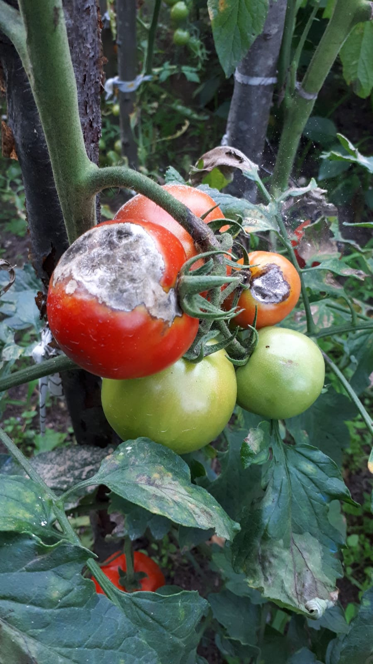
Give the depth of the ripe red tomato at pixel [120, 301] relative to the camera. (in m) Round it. Looks like 0.24 meters.
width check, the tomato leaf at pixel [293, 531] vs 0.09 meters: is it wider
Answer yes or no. No.
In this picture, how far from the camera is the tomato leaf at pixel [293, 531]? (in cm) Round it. About 34 centimeters from the camera.
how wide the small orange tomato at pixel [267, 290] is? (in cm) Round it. About 4 centimeters, judging by the image.
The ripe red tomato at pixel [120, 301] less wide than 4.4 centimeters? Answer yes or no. No.
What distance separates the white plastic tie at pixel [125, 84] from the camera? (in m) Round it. I'd say 0.75 meters.
